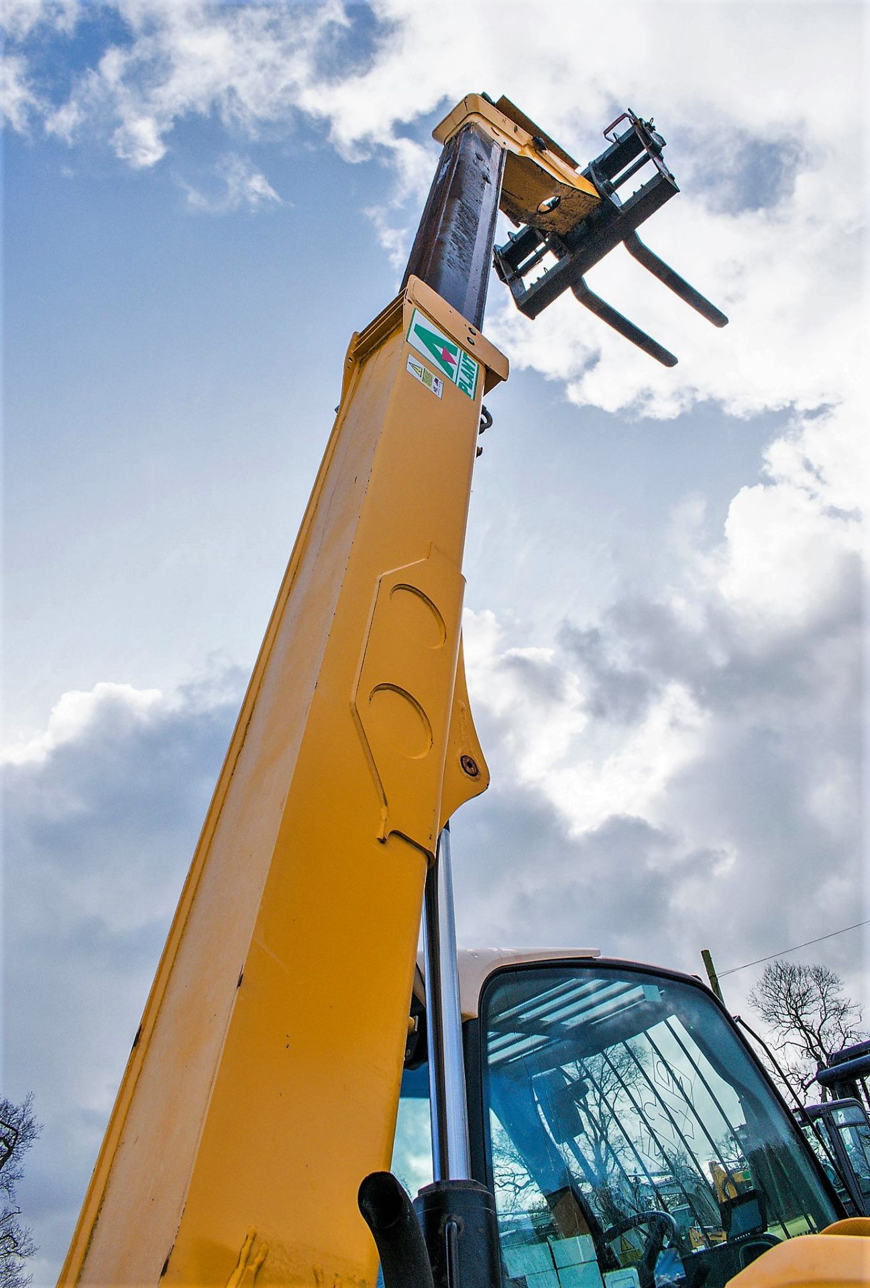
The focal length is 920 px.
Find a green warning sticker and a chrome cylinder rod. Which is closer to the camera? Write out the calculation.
Green warning sticker: pixel (444, 353), depth: about 319.5 cm
Chrome cylinder rod: pixel (444, 1023), depth: about 212.0 cm
Comparison: 212.0 < 319.5
Closer to the camera: chrome cylinder rod
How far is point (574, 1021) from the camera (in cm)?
295.8
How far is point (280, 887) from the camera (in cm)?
200.3
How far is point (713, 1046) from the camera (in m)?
3.195
